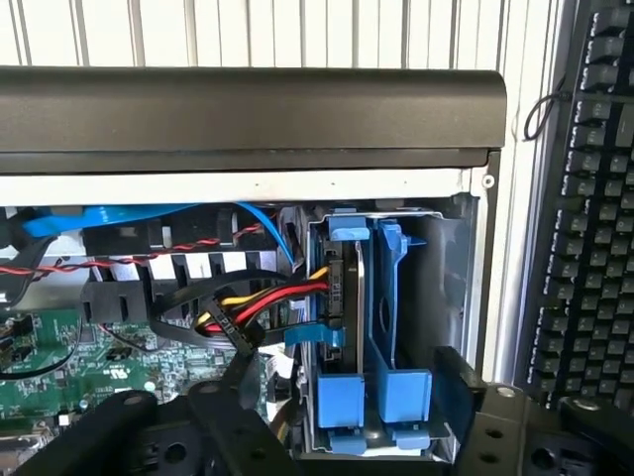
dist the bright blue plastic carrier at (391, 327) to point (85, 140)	16.2 cm
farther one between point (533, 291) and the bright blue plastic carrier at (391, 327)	point (533, 291)
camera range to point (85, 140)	13.5 cm
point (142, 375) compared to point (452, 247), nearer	point (452, 247)
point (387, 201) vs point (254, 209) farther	point (254, 209)
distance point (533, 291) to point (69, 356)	38.8 cm
